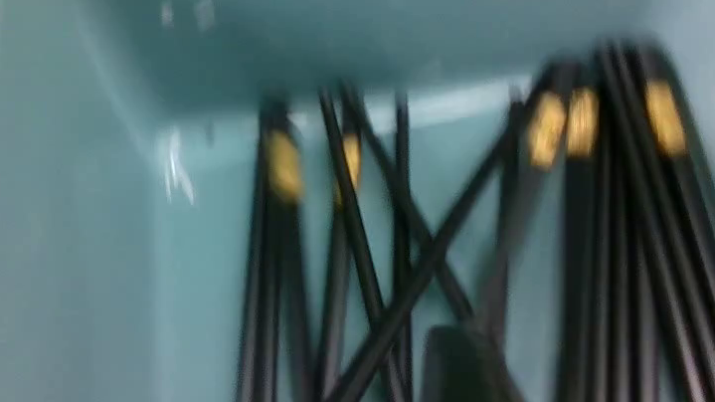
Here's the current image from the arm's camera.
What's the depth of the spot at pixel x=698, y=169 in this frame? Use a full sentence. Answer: The range from the camera to the spot at pixel x=698, y=169 is 26.2 centimetres.
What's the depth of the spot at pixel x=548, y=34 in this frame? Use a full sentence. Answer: The range from the camera to the spot at pixel x=548, y=34 is 26.9 centimetres.
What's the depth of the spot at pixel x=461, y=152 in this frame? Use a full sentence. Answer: The range from the camera to the spot at pixel x=461, y=152 is 26.9 centimetres.
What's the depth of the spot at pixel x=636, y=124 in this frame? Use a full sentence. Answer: The range from the camera to the spot at pixel x=636, y=124 is 26.1 centimetres.
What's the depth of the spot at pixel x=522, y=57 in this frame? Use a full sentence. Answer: The range from the camera to the spot at pixel x=522, y=57 is 27.4 centimetres.
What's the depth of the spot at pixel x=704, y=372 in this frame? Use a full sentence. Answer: The range from the camera to the spot at pixel x=704, y=372 is 23.3 centimetres.
